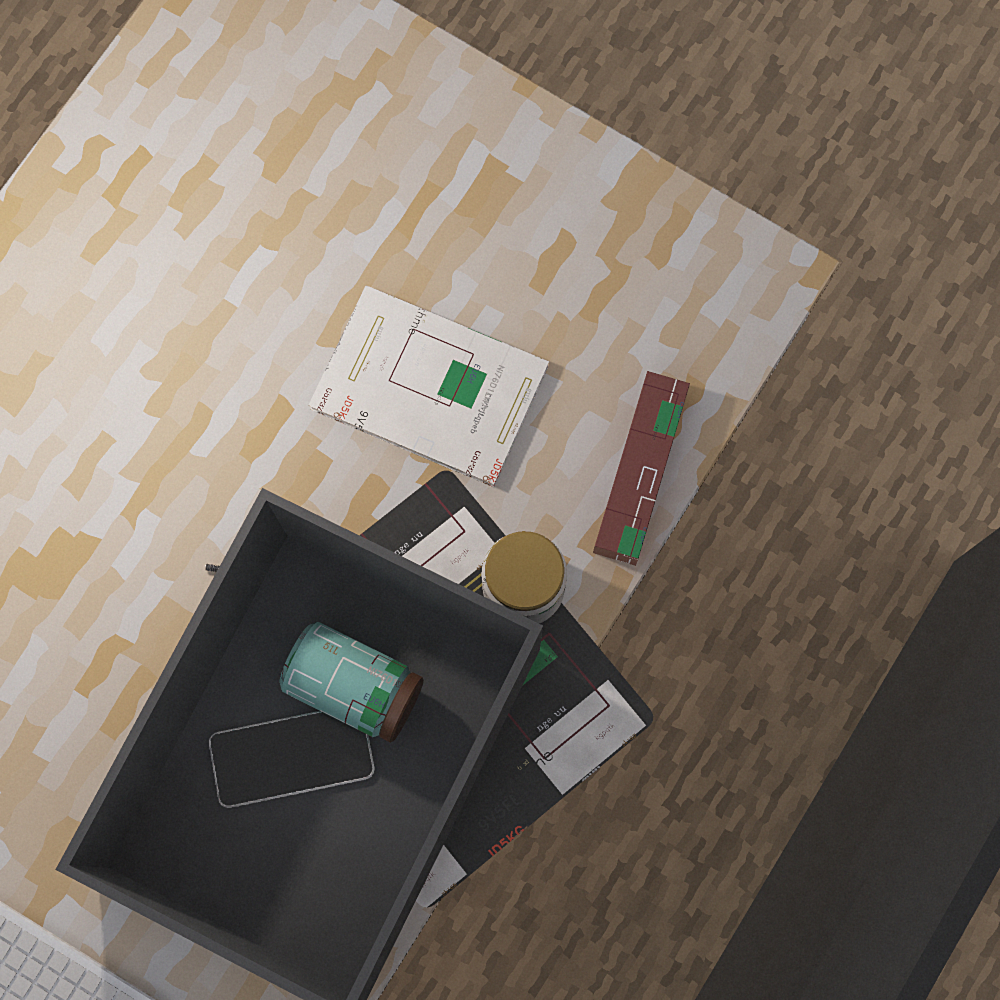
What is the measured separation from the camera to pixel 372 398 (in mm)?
1843

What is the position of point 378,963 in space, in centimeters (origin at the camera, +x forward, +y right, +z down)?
(161.3, -11.3, 43.1)

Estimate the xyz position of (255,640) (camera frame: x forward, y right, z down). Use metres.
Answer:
(1.799, -0.253, 0.146)

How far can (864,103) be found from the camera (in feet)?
9.11

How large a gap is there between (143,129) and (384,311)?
1.147ft

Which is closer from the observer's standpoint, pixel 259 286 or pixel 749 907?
pixel 259 286

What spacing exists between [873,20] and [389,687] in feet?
5.34

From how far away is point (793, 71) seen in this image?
2788 millimetres

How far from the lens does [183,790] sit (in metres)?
1.76

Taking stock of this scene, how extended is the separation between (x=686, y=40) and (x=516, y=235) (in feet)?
3.43

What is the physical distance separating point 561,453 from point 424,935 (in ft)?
3.11

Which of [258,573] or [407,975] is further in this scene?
[407,975]

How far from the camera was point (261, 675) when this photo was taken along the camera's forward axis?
1791mm

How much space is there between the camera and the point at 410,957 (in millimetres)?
2484

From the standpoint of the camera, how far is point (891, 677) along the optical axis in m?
2.51

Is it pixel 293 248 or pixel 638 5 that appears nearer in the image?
pixel 293 248

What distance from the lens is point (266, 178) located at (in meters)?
1.92
